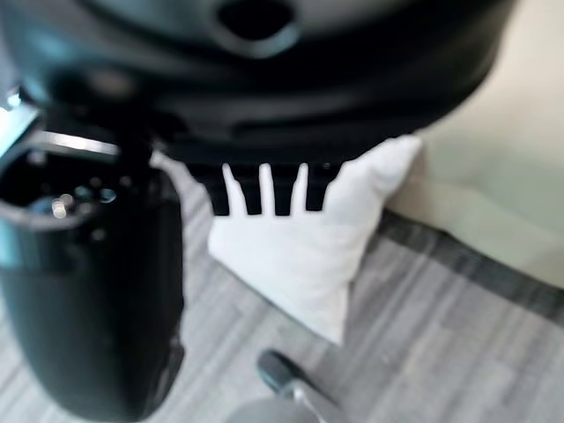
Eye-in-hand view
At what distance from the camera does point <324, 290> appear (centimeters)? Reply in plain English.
The camera is separated from point <324, 290> by 49.9 cm.
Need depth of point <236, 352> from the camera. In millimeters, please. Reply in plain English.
The estimated depth of point <236, 352> from the camera is 607 mm.
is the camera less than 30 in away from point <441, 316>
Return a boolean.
True
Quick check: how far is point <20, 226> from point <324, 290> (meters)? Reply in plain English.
Measured point to point, point <20, 226> and point <324, 290> are 0.480 m apart.
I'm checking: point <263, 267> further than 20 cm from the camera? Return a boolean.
True
